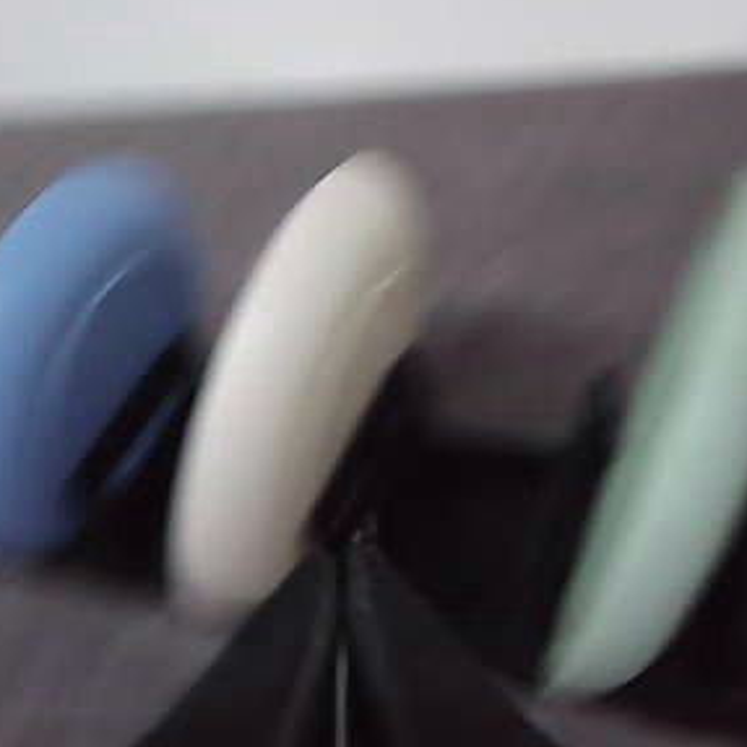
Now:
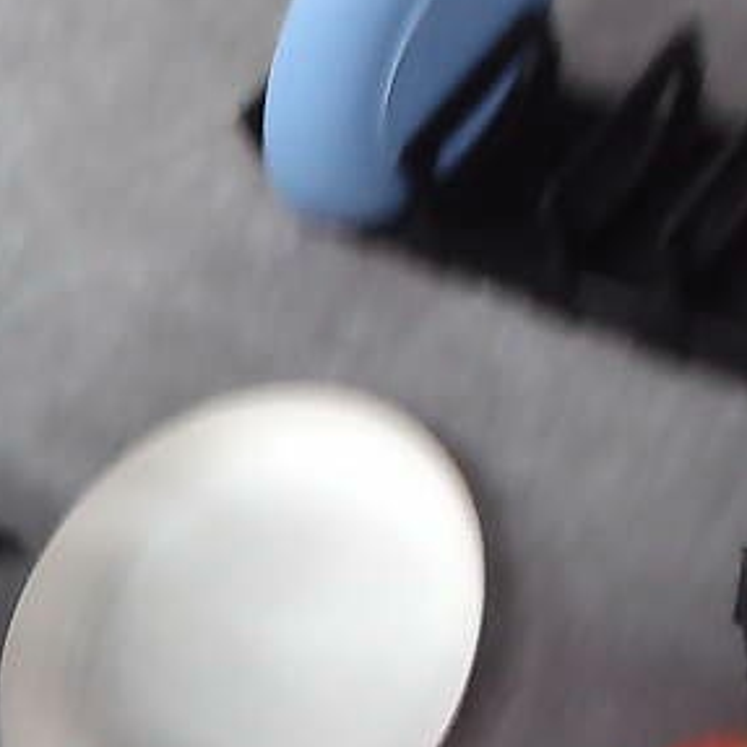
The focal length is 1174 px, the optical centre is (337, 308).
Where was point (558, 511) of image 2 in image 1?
out of view
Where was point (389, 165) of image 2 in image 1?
[56, 496]
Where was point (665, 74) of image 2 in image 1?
hidden
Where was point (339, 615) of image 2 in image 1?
out of view
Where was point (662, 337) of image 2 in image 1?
hidden
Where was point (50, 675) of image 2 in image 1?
out of view
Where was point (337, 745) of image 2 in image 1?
out of view
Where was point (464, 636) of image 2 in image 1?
out of view
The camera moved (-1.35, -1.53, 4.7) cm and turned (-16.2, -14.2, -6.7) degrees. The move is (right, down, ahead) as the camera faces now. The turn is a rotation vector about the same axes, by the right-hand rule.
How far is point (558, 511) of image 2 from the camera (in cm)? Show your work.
Same point in image 1: out of view, so can't triangulate
Depth by eye ≈ 44.8 cm
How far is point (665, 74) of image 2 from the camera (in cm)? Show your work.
Same point in image 1: hidden, so can't triangulate
Depth by eye ≈ 48.5 cm
